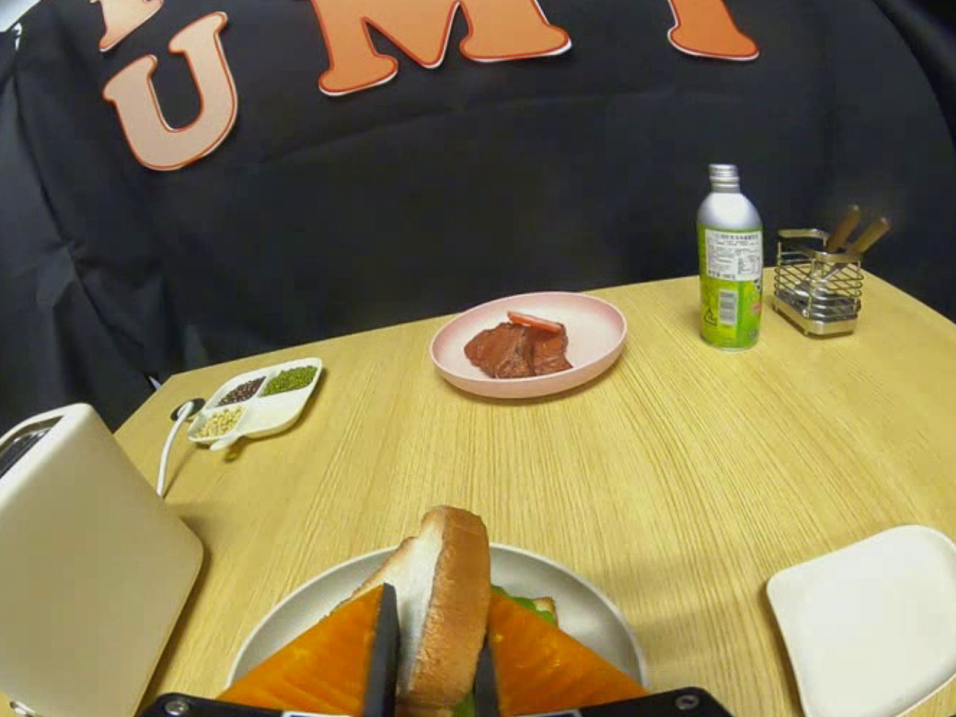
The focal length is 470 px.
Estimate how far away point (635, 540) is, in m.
0.26
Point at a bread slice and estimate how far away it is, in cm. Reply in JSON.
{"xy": [456, 603], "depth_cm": 11.0}
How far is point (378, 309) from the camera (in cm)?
79.6
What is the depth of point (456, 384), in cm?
46.5
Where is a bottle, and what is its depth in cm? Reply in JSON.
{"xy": [726, 214], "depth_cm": 33.3}
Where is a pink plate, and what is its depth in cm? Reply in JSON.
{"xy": [590, 315], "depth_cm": 51.8}
